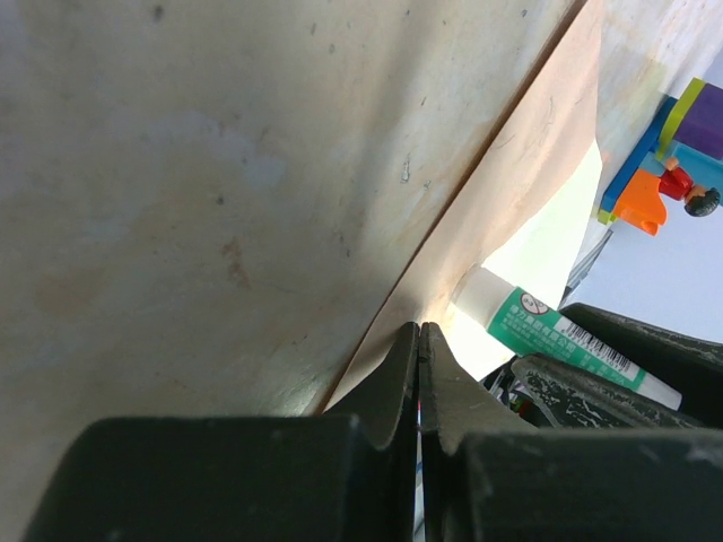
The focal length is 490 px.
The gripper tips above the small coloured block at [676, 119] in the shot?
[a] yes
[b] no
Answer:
[b]
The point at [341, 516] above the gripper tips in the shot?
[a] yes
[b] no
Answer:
[b]
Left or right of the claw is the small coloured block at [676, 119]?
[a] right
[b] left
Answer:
[a]
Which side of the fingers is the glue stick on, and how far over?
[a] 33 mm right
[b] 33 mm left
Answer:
[a]
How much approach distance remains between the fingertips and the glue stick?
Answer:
7 mm
